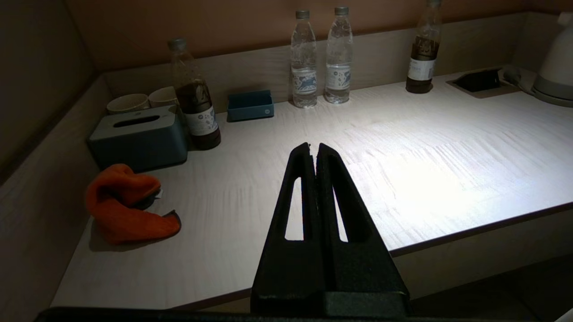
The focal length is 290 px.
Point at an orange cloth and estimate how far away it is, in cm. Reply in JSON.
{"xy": [120, 188], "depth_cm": 45.9}
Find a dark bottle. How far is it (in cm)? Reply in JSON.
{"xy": [191, 90], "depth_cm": 56.5}
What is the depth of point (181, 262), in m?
0.413
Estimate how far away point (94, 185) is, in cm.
42.1
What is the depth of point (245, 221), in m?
0.466
